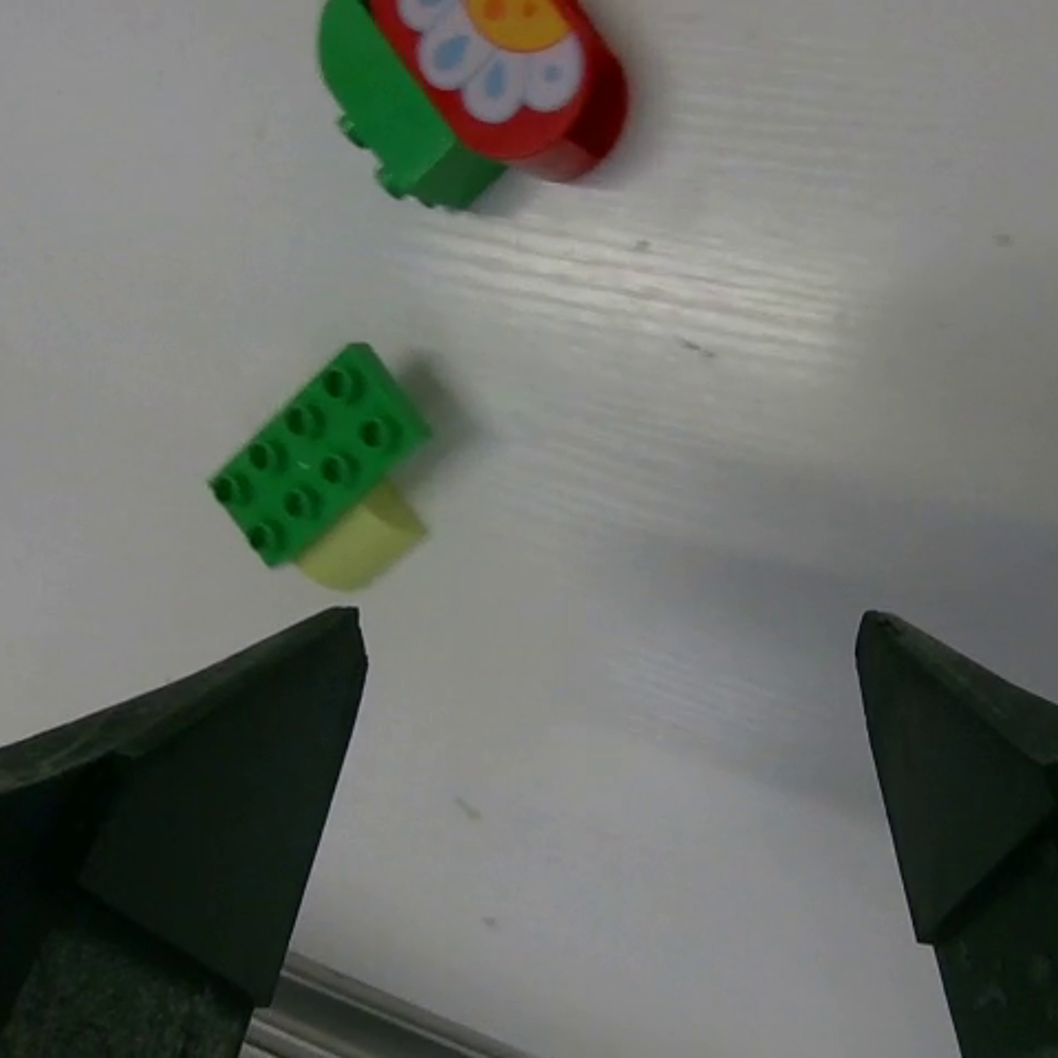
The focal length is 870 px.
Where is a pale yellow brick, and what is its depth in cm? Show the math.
Location: (362, 541)
Edges: (321, 585), (409, 505)
Size in pixels = sqrt((409 - 321)**2 + (585 - 505)**2) = 119 px
Actual size ~ 3.6 cm
Distance = focal length * actual size / size in pixels = 870 * 3.6 / 119 = 26.3 cm
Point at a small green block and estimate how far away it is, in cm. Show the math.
Location: (406, 122)
Edges: (354, 140), (417, 85)
Size in pixels = sqrt((417 - 354)**2 + (140 - 85)**2) = 84 px
Actual size ~ 2.0 cm
Distance = focal length * actual size / size in pixels = 870 * 2.0 / 84 = 20.7 cm
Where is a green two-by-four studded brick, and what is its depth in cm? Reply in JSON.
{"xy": [318, 452], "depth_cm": 23.1}
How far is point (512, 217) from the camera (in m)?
0.23
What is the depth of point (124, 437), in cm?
28.3
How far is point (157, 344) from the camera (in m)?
0.27
